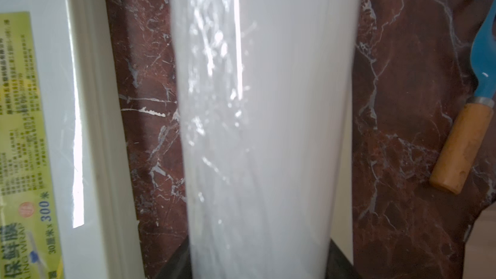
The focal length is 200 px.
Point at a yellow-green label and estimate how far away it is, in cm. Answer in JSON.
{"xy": [25, 228], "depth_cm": 11.3}
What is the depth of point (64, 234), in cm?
11.6
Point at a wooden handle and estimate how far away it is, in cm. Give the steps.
Position in the image: (461, 147)
Edge pixels: (443, 189), (480, 103)
Apparent size = √((480 - 443)² + (189 - 103)²) = 94 px
True size ≈ 8.2 cm
Depth = focal length × true size / apparent size = 200 × 8.2 / 94 = 17.4 cm
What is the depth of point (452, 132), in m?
0.191
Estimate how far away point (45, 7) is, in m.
0.118
